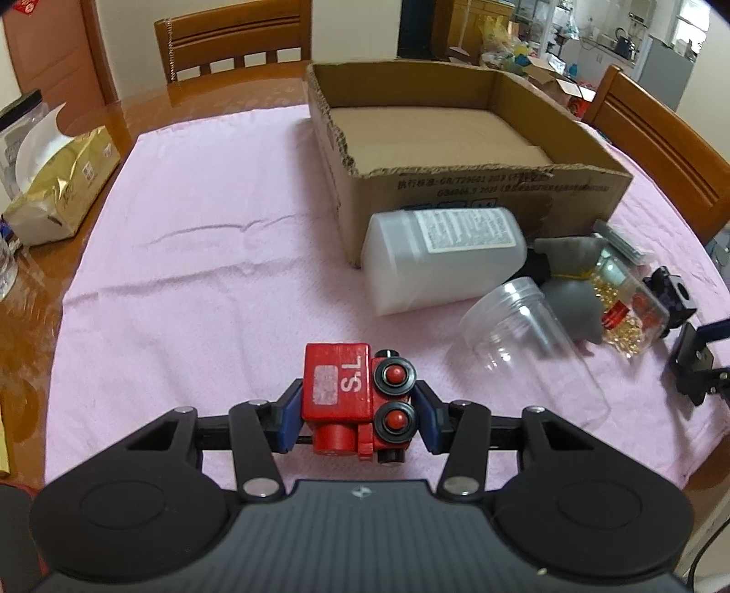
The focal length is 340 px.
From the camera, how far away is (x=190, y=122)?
0.35 m

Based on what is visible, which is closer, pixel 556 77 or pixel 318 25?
pixel 318 25

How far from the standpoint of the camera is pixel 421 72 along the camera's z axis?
33.1 centimetres

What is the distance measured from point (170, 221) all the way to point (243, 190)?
0.07 meters

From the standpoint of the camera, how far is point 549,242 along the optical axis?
18.8cm

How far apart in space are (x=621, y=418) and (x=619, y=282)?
0.338 ft

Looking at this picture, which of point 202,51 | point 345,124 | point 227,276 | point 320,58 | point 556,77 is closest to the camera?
point 227,276

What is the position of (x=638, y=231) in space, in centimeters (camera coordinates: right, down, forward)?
(31.5, -8.6, 28.4)

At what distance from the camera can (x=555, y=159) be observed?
0.986ft

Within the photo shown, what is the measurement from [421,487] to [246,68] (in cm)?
67.6

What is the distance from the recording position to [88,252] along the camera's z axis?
0.753ft

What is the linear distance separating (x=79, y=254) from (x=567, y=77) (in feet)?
13.64

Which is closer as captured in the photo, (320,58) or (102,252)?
(102,252)

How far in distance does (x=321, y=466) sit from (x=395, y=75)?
395 mm

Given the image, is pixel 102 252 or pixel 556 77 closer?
pixel 102 252

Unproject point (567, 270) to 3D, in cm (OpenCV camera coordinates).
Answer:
(12.7, -2.2, 18.2)

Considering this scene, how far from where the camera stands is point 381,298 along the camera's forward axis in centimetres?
18.3

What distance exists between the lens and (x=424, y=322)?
0.21m

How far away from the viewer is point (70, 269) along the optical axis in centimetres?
21.9

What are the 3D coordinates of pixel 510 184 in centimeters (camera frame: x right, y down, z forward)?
(9.4, -7.7, 19.0)

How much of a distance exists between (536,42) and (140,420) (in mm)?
4470

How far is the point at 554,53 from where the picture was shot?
283.6cm

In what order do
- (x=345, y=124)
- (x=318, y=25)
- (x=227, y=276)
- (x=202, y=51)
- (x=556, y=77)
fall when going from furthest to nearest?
(x=556, y=77) > (x=318, y=25) > (x=202, y=51) > (x=345, y=124) > (x=227, y=276)
